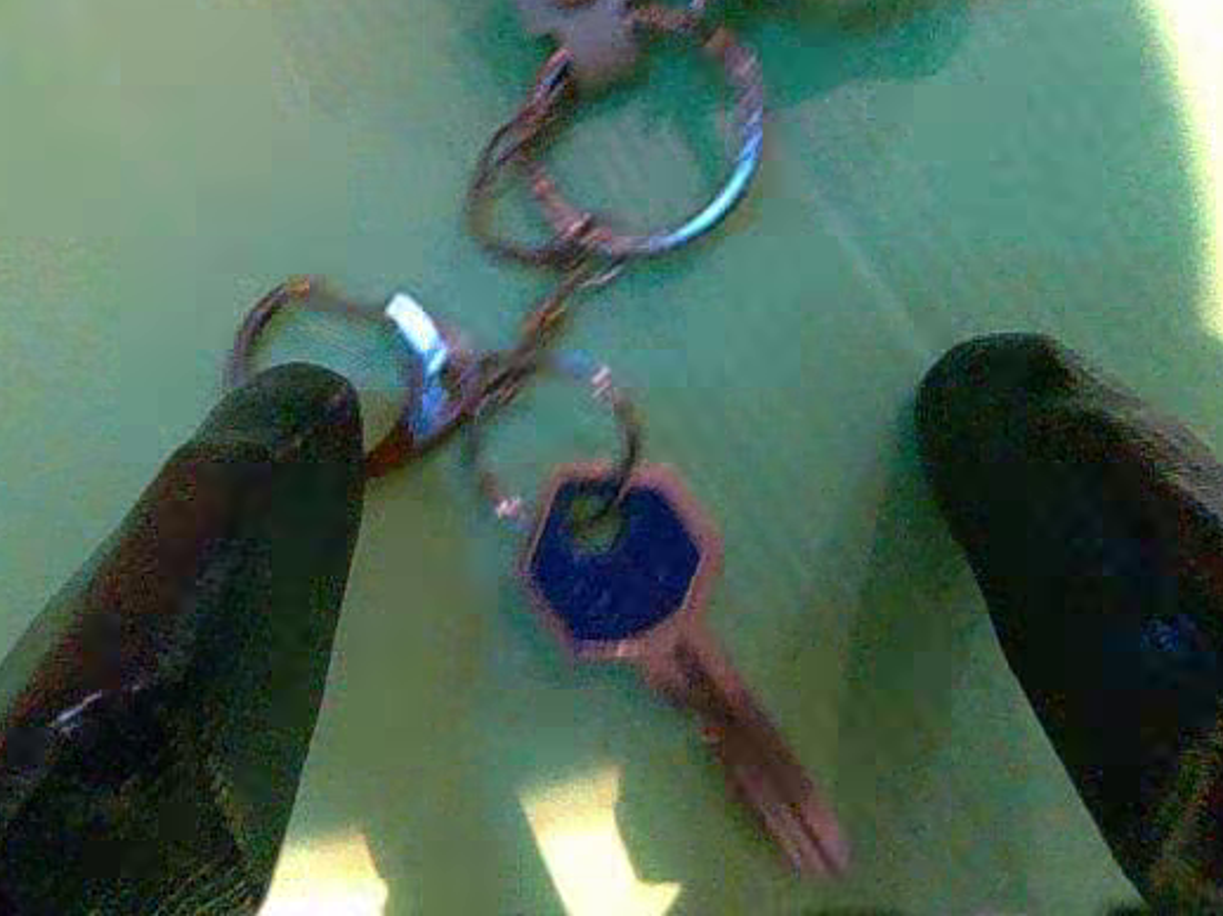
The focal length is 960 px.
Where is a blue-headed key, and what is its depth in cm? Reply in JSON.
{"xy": [624, 598], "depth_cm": 9.7}
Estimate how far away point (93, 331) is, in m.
0.104
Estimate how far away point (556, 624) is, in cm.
9.9
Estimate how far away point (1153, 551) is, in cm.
6.6
